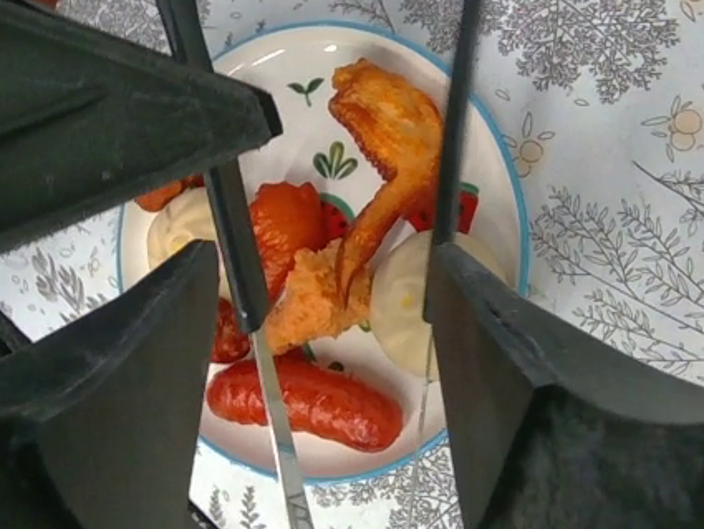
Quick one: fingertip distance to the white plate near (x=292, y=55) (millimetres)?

Around 207 millimetres to the white plate near (x=292, y=55).

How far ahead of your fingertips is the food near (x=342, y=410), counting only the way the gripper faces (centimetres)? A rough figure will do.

3 centimetres.

